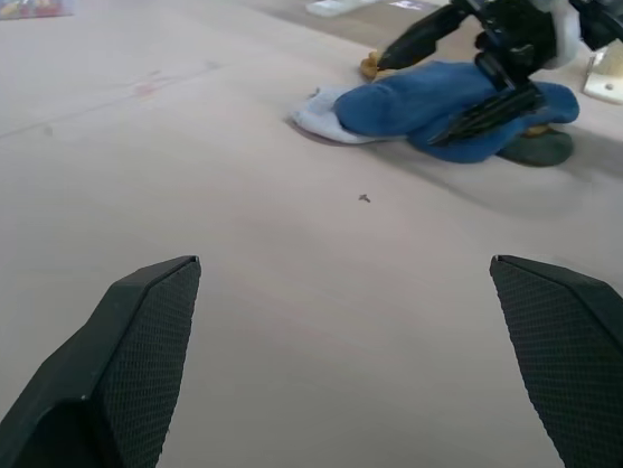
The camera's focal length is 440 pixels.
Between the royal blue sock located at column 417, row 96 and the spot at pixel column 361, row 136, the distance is 5.0cm.
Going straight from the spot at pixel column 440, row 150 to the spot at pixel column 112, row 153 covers 21.9cm.
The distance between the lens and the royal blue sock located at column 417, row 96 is 32.1cm.
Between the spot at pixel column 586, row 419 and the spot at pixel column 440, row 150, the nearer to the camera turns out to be the spot at pixel column 586, row 419.
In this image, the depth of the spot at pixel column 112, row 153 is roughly 27.0cm.
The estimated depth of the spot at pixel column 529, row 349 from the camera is 8.5cm.
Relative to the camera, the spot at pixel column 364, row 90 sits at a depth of 32.2cm.
